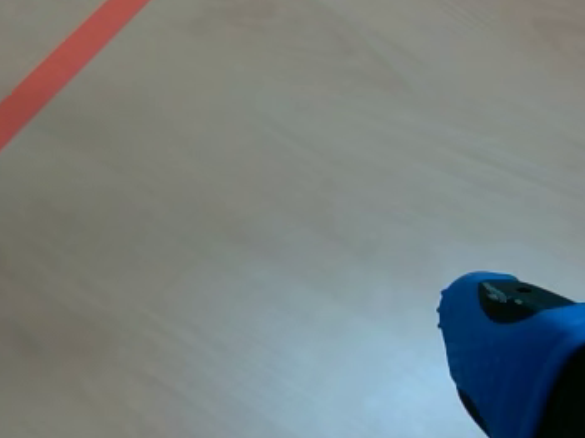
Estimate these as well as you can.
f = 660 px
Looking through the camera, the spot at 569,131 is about 41.3 cm away.
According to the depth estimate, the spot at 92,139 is 34.3 cm from the camera.
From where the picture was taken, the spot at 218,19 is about 40.4 cm away.
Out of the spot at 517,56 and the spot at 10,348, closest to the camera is the spot at 10,348.
